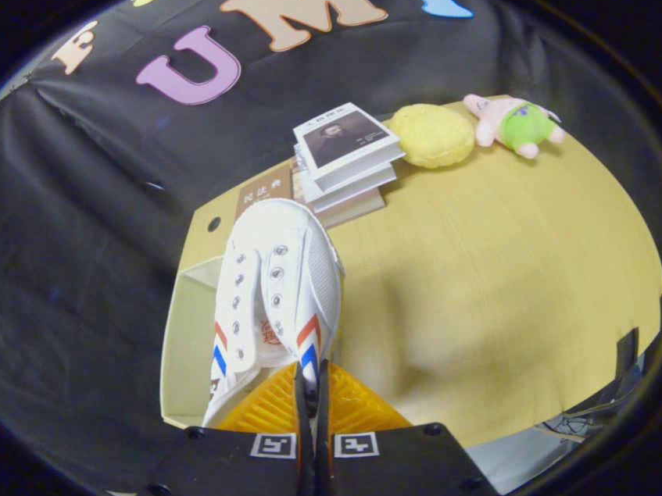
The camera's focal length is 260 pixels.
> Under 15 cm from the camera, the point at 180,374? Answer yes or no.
No
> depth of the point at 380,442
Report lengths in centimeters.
5.6 cm
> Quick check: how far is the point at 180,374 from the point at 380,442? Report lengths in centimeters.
36.9 cm
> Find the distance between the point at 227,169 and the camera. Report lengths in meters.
0.863 m
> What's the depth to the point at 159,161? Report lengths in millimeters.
765 mm
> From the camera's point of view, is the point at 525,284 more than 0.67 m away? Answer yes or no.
No
